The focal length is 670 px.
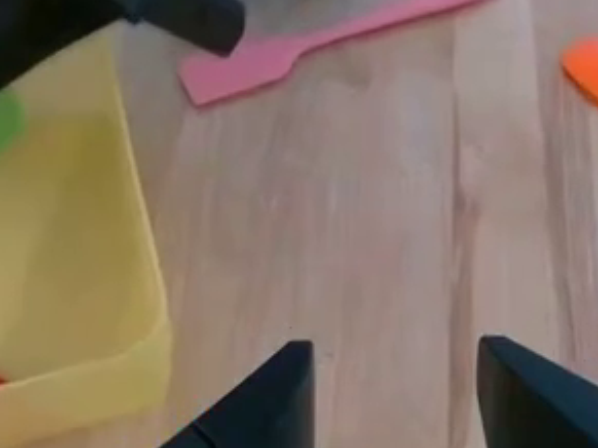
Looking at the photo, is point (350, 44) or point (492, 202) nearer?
point (492, 202)

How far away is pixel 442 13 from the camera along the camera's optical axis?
400mm

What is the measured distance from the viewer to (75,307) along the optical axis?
290 mm

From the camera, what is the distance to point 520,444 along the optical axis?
0.282 feet

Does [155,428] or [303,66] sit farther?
[303,66]

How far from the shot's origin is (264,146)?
0.34 m

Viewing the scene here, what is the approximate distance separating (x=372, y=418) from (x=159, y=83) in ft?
0.69

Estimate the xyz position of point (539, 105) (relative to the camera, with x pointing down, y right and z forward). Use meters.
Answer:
(-0.064, 0.131, 0.358)

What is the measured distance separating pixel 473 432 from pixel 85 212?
0.654ft

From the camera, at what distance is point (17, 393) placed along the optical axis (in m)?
0.23

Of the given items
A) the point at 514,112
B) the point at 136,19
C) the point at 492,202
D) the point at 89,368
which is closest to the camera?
the point at 136,19

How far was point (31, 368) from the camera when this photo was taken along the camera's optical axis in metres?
0.27

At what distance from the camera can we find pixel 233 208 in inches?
12.56

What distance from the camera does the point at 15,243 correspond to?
0.31 meters

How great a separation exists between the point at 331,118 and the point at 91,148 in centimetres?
12.3

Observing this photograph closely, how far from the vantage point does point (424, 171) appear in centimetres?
33.2

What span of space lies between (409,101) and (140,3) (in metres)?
0.19

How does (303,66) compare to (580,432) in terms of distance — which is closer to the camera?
(580,432)

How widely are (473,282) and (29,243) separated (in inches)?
7.94

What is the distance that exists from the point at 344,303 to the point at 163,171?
11.2 cm

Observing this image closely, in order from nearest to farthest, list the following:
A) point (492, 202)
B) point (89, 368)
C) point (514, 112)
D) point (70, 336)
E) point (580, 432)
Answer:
point (580, 432) → point (89, 368) → point (70, 336) → point (492, 202) → point (514, 112)

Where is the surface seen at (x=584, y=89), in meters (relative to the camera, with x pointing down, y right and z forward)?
(-0.074, 0.158, 0.363)

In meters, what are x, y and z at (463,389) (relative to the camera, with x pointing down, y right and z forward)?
(0.068, 0.068, 0.269)
